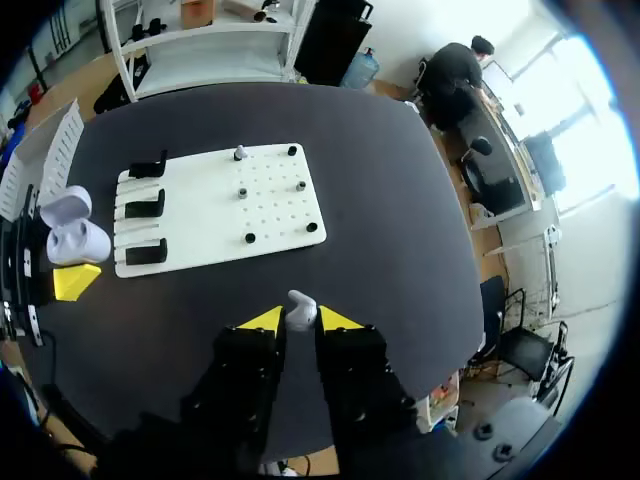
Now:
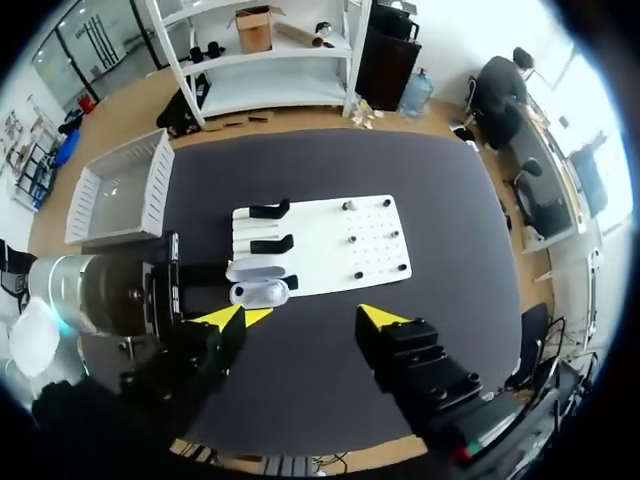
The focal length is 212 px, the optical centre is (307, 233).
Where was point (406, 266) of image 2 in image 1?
[317, 226]
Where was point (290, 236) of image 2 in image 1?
[162, 191]
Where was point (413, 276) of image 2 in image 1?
[329, 240]
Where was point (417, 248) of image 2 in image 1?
[335, 205]
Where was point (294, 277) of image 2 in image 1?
[163, 241]
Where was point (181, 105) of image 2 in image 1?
[119, 88]
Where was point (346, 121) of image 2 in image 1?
hidden
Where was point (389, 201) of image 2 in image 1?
[295, 149]
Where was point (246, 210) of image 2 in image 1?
[128, 171]
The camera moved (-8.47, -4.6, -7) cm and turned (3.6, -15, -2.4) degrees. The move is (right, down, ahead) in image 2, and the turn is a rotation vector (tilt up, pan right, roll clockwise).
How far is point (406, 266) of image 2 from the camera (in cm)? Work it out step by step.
In image 1: (317, 226)
Lens distortion: too large to triangulate
Depth: about 32.6 cm
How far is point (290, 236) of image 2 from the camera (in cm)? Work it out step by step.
In image 1: (162, 191)
Lens distortion: too large to triangulate
Depth: about 30.9 cm
